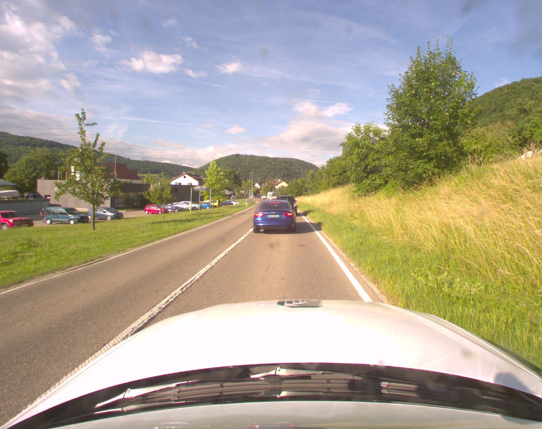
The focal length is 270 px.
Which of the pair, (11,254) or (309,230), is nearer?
(11,254)

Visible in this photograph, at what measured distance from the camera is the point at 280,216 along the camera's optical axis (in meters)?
10.9

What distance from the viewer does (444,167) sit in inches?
532

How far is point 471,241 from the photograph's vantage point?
5209mm

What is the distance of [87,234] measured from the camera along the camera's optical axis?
1528 centimetres

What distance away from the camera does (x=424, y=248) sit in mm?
6560

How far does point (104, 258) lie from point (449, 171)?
1479 centimetres

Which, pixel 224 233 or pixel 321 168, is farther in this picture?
pixel 321 168

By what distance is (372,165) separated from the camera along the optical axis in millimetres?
20044

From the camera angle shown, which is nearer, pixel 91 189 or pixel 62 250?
pixel 62 250

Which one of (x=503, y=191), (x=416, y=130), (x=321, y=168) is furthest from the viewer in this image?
(x=321, y=168)

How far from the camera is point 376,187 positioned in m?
22.0

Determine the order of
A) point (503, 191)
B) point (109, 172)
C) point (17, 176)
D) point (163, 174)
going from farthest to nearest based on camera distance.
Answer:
point (17, 176)
point (163, 174)
point (109, 172)
point (503, 191)

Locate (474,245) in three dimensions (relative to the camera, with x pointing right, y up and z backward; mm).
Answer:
(4037, -606, -5097)

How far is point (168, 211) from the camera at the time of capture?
4548 cm

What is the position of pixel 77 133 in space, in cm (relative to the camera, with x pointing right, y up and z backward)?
(-1131, 478, -1716)

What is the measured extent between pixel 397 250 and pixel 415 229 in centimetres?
223

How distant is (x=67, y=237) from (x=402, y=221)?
15.5 meters

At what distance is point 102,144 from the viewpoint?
18.3m

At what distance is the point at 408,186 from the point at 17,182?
80.1 meters

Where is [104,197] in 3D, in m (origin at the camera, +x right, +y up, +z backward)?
(-10.60, 1.12, -18.91)

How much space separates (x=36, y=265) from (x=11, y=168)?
262ft

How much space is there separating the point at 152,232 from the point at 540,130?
95.5ft
